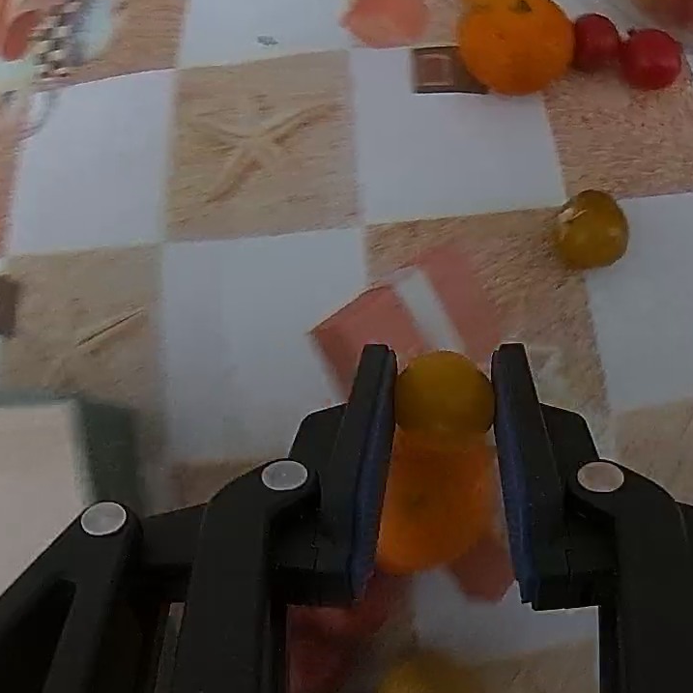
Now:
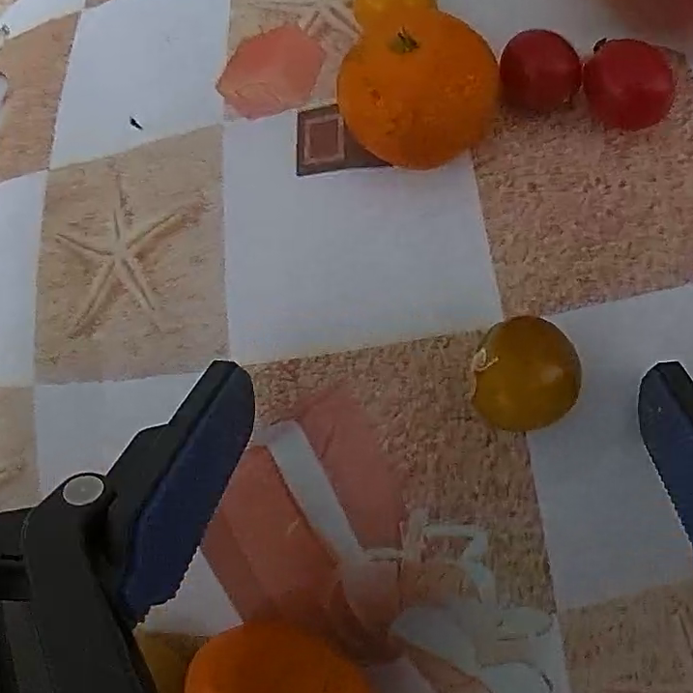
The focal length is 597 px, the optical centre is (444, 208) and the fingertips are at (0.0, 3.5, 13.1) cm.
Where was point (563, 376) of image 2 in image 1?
[619, 234]
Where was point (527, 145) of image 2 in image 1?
[578, 91]
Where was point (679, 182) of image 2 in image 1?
[679, 128]
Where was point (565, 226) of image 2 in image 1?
[606, 146]
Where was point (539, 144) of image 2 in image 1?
[587, 92]
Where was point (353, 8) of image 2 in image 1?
out of view
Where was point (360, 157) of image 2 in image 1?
[465, 84]
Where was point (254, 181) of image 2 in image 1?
[381, 93]
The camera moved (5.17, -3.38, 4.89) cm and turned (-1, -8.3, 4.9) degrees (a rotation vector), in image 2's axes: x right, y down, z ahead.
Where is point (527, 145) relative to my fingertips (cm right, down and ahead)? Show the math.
Match in image 1: (578, 91)
Lens distortion: small
Without the rotation = (578, 91) rotated by (1, 8.3, -4.9) degrees = (661, 59)
Disparity in x = 661 - 527 = 134 px
Pixels from centre = 661 - 444 = 217 px
Depth = (focal length * move right - pixels from centre * move ahead) / disparity = (597 * 5.17 - 217 * 4.89) / 134 = (3086.49 - 1061.13) / 134 = 2025.36 / 134 = 15.1 cm
Right of the camera = (x - centre x) * depth / focal length = (527 - 444) * 15.1 / 597 = 2.1 cm
Down from the camera = (y - centre y) * depth / focal length = (145 - 208) * 15.1 / 597 = -1.6 cm
Offset = (right, down, depth) - fingertips = (2.1, -1.6, 15.1) - (0.0, 3.5, 13.1) = (2.1, -5.1, 2.0) cm
Between the fingers? no
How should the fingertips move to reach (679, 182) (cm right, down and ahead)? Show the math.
Match in image 1: (679, 128)
Lens distortion: too large to triangulate
Depth ≈ 13.7 cm
Right of the camera ≈ 5.7 cm
Down from the camera ≈ -0.6 cm
Offset = (right, down, depth) - fingertips = (5.7, -0.6, 13.7) - (0.0, 3.5, 13.1) = (5.7, -4.1, 0.6) cm
Between the fingers? no
